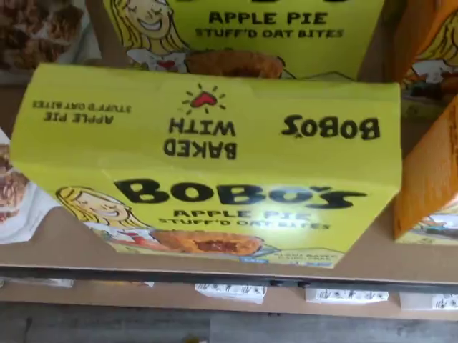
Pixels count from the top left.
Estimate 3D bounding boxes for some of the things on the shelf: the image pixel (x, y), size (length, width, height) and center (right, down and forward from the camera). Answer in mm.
yellow-green snack box: [294, 172], [150, 60, 153], [-5, 12, 242] mm

